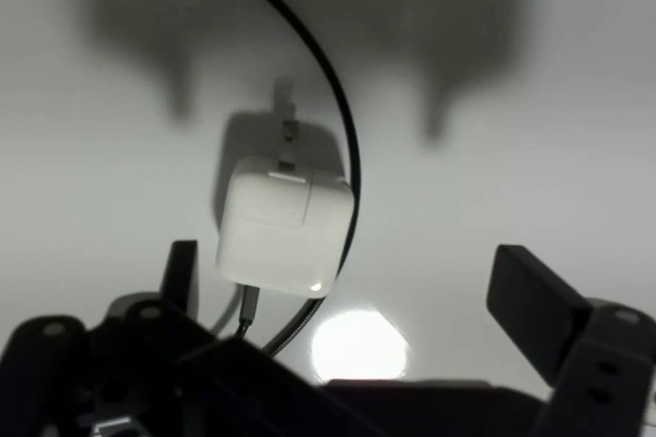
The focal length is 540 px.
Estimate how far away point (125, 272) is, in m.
0.238
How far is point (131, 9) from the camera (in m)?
0.207
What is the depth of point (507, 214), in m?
0.219
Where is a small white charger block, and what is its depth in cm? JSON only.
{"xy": [289, 206], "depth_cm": 19.2}
